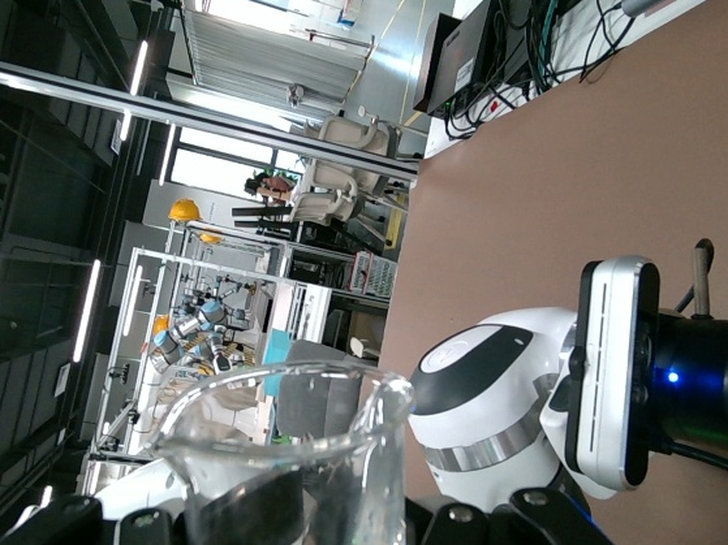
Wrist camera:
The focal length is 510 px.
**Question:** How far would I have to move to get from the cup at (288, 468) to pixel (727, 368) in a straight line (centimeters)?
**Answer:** 19.6 cm

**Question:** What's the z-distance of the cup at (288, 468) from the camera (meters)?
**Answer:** 0.105 m

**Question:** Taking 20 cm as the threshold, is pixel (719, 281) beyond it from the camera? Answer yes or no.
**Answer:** yes

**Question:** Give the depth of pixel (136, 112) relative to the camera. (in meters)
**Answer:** 1.150 m

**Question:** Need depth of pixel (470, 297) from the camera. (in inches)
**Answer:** 35.4 in

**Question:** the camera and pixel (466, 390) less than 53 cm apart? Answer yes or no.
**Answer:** yes

